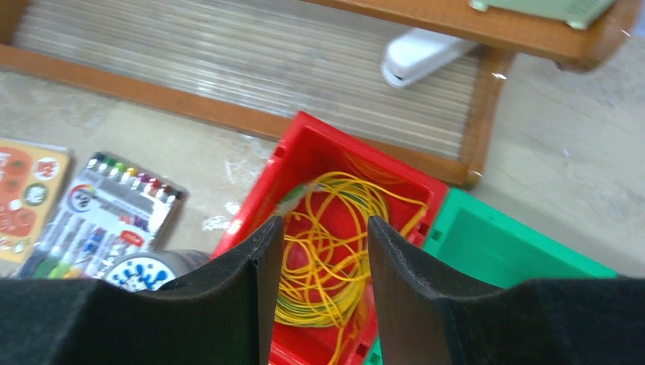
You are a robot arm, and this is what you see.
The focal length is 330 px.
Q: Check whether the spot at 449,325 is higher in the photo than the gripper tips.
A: No.
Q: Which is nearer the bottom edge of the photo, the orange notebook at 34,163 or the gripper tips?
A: The gripper tips are closer to the bottom edge than the orange notebook at 34,163.
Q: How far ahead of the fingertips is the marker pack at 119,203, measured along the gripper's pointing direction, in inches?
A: It's 3.6 inches.
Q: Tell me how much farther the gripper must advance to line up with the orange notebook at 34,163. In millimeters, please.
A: That'd be 128 millimeters.
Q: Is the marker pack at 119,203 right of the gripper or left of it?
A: Pretty sure it's left.
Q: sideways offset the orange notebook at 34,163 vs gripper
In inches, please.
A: Something like 10.8 inches left.
